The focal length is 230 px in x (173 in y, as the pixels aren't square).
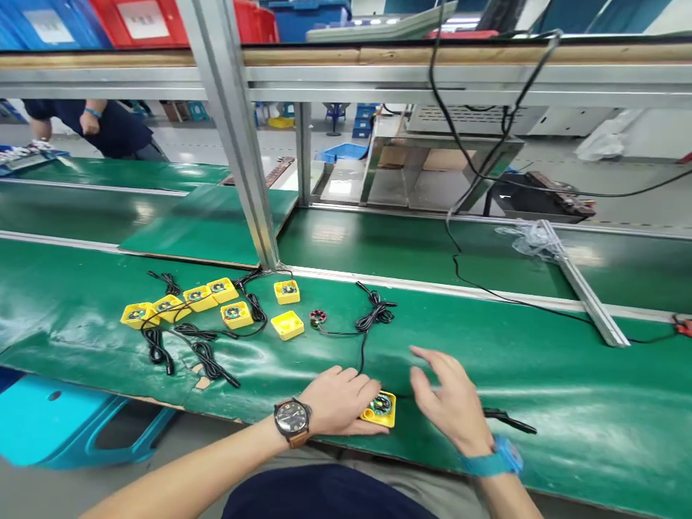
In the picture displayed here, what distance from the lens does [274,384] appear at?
38.0 cm

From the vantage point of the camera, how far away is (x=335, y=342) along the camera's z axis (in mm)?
463

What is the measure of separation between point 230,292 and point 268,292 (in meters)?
0.09

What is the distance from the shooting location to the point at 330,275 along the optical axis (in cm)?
61.1

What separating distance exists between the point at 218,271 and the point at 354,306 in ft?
1.26

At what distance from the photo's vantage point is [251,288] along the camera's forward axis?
54.6 centimetres

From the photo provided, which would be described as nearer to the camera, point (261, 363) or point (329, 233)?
point (261, 363)

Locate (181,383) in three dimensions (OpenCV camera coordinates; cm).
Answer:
(-29.9, 30.1, 35.9)

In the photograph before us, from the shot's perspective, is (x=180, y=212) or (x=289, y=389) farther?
(x=180, y=212)

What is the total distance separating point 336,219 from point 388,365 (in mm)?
646

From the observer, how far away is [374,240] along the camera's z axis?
87.1 centimetres

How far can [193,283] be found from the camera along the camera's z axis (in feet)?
1.74

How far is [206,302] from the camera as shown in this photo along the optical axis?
18.44 inches

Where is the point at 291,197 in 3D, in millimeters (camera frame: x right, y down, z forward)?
(-218, -325, 876)

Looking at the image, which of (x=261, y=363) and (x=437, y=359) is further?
(x=261, y=363)

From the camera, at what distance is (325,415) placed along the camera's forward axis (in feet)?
0.98

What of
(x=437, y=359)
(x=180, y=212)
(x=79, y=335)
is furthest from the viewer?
(x=180, y=212)

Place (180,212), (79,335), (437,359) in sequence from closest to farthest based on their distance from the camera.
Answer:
1. (437,359)
2. (79,335)
3. (180,212)

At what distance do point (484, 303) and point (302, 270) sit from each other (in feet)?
1.50

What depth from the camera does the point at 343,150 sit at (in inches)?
69.06

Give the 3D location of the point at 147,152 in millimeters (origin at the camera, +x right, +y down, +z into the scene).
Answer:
(-1405, -1006, 1385)

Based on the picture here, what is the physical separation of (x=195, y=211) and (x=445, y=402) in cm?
94.2

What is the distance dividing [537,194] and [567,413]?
4.418 feet
